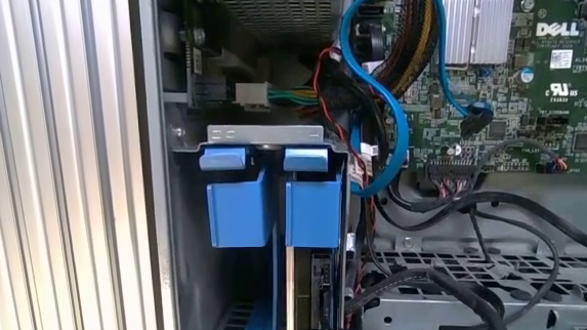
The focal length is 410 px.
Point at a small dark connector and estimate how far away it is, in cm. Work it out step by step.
Location: (479, 117)
Opposite edges: (461, 129), (489, 107)
Span in pixels = √((489 - 461)² + (129 - 107)²) = 36 px
Real span ≈ 2.2 cm
Depth = focal length × real span / span in pixels = 410 × 2.2 / 36 = 25.1 cm
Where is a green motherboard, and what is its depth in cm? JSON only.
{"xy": [554, 95], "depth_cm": 26.4}
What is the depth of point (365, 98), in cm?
20.5
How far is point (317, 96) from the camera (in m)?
0.220
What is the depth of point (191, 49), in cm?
16.1
